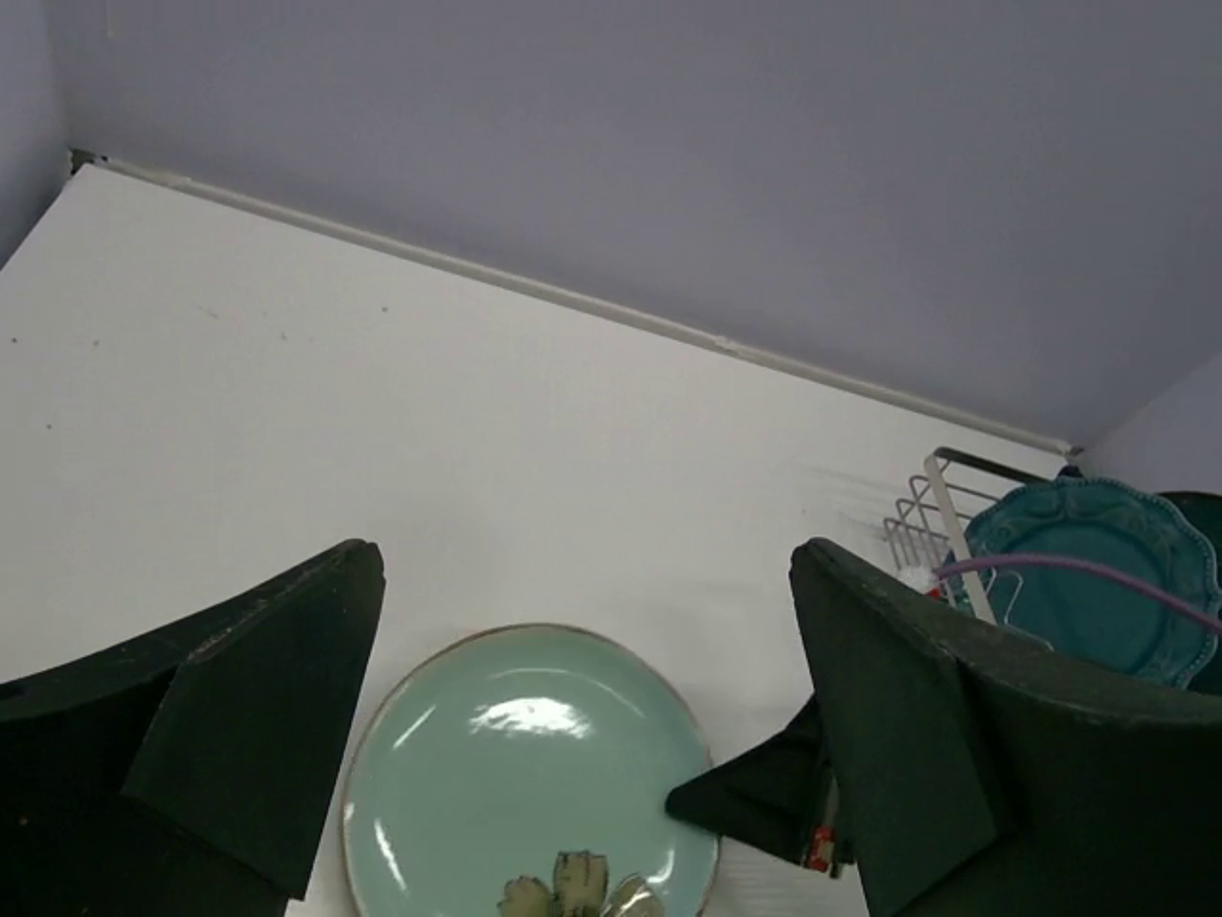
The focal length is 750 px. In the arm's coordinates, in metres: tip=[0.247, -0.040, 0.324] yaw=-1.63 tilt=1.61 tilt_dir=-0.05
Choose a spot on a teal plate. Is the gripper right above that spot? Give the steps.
Teal plate: pixel (516, 772)
Where the gripper would land: (368, 889)
Offset right in the image ≈ 0.070 m
Offset up in the image ≈ 0.066 m
Image right, in the arm's axes = (cos(yaw), sin(yaw)) = (cos(-1.63), sin(-1.63)) = (-0.059, -0.998)
Image up, in the arm's axes = (-sin(yaw), cos(yaw)) = (0.998, -0.059)
Move = offset right × image right + offset up × image up = 0.070 × (-0.059, -0.998) + 0.066 × (0.998, -0.059) = (0.062, -0.074) m
Target = tip + move = (0.247, -0.040) + (0.062, -0.074) = (0.309, -0.114) m
Length of the move = √(0.062² + (-0.074)²) = 0.097 m
Lined up (within 0.02 m)? 0.097 ≥ 0.02, so no
